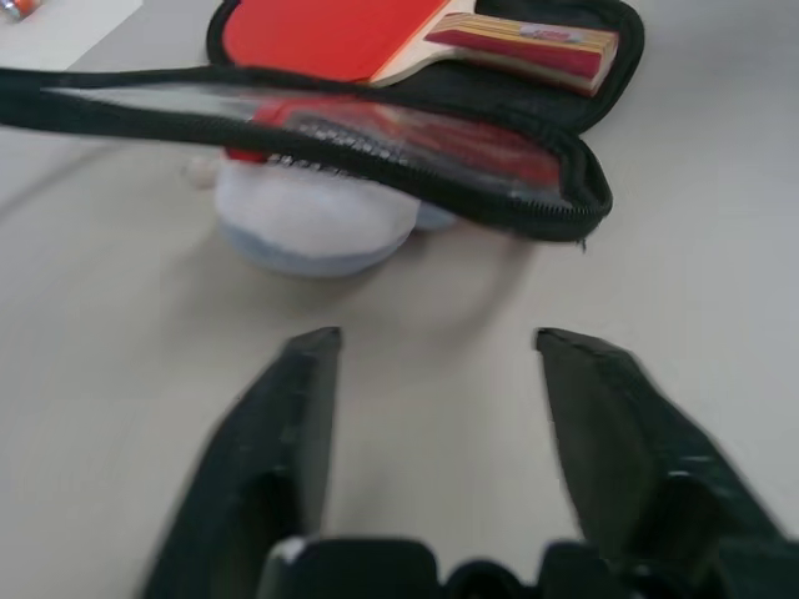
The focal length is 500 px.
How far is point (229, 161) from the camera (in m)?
0.165
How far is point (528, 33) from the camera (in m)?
0.231
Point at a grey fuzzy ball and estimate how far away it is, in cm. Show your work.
Location: (312, 225)
Endpoints: (215, 208), (406, 239)
Size in the image = sqrt((406 - 215)^2 + (239 - 208)^2) = 193 px
Actual size ≈ 6.6 cm
Distance = focal length * actual size / size in the image = 500 * 6.6 / 193 = 17.1 cm
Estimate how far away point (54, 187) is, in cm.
24.6
